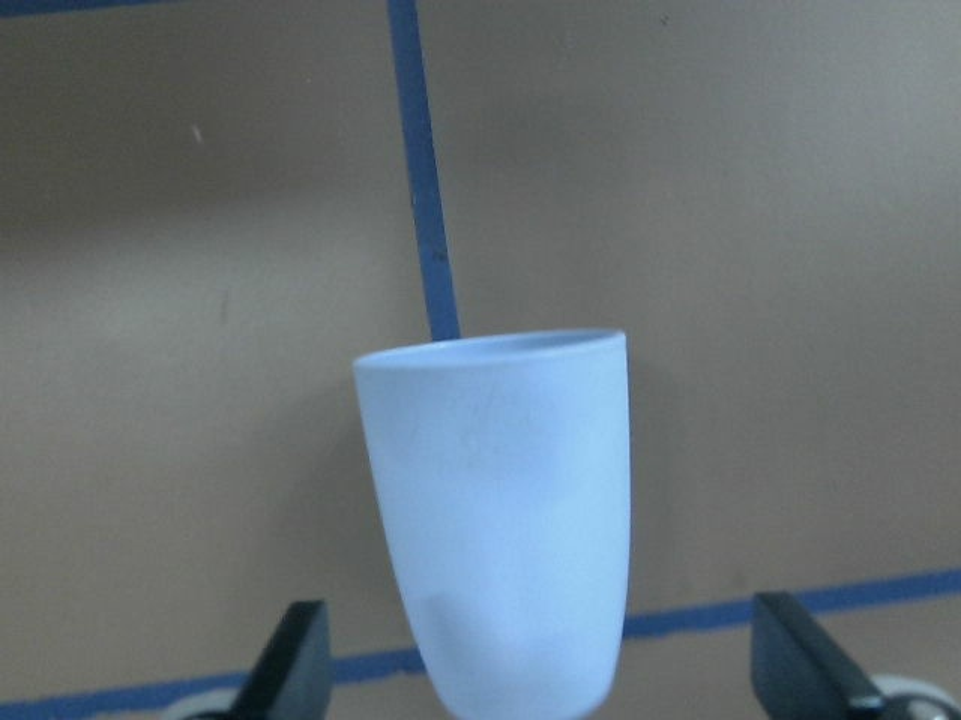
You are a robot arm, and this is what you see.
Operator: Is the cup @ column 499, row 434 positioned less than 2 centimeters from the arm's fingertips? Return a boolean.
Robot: false
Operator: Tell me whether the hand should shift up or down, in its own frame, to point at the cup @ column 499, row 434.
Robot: up
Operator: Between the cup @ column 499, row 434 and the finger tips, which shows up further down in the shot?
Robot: the finger tips
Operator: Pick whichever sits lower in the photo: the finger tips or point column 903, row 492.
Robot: the finger tips
